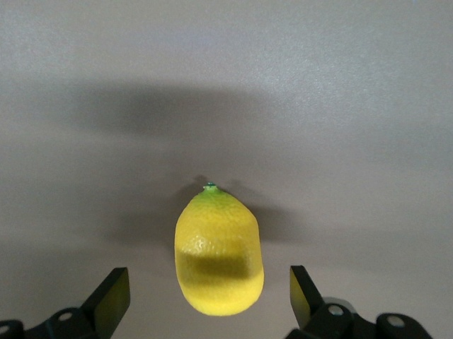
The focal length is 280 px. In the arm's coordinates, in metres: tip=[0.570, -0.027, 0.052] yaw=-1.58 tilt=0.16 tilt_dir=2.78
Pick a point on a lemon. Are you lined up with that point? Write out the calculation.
Lemon: at (219, 258)
Going straight down, the gripper lands at: (210, 270)
Offset right in the picture ≈ 0.006 m
Offset up in the picture ≈ 0.009 m
Picture right, in the arm's axes = (cos(yaw), sin(yaw)) = (cos(-1.58), sin(-1.58)) = (-0.009, -1.000)
Picture up, in the arm's axes = (-sin(yaw), cos(yaw)) = (1.000, -0.009)
Move = offset right * picture right + offset up * picture up = 0.006 * (-0.009, -1.000) + 0.009 * (1.000, -0.009) = (0.009, -0.006) m
New position = tip + move = (0.570, -0.027) + (0.009, -0.006) = (0.579, -0.033) m
Length of the move = sqrt(0.009^2 + (-0.006)^2) = 0.011 m
Lined up (within 0.02 m)? 0.011 < 0.02, so yes
